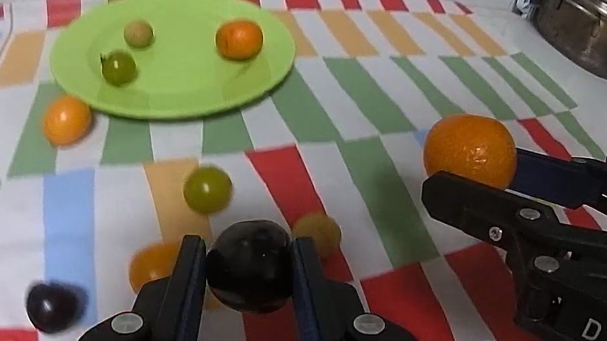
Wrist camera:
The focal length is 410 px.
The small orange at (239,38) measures 0.041 m across.
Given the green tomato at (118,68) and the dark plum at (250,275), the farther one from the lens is the green tomato.
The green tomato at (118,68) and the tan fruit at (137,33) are 0.058 m apart.
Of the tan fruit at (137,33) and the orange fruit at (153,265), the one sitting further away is the tan fruit.
